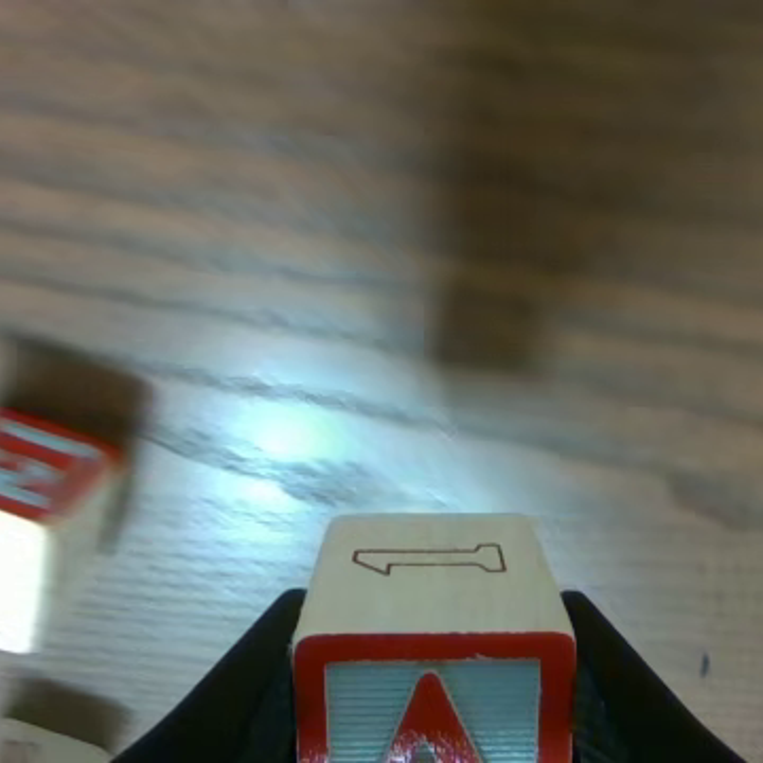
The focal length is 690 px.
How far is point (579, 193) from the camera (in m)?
0.12
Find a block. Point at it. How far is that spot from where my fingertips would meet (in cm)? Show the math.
Where the fingertips would meet: pixel (422, 626), depth ≈ 9.5 cm
Block: pixel (435, 634), depth ≈ 7.3 cm
Forward = object depth - fingertip depth = 7.3 - 9.5 = -2.2 cm
Right of the fingertips ≈ 0.2 cm
Down from the fingertips ≈ -0.7 cm
Straight-line distance = √(forward² + right² + down²) = √((-2.2)² + 0.2² + (-0.7)²) = 2.3 cm
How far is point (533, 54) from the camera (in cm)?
11.5
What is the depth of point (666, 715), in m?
0.06
